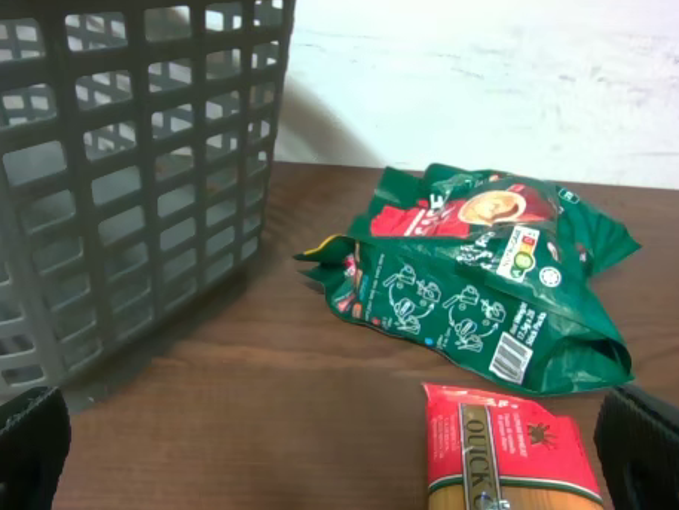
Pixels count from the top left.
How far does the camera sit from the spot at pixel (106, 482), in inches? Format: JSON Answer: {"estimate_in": 10.0}
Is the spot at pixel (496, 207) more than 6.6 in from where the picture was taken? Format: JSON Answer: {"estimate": true}
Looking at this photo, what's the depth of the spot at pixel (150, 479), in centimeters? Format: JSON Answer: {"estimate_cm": 25.6}
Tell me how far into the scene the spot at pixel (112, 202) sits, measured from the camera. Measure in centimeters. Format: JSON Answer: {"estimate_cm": 23.2}
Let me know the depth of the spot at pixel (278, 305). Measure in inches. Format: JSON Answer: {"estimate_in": 15.1}
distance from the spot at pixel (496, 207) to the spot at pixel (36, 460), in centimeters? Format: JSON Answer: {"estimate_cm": 34.1}
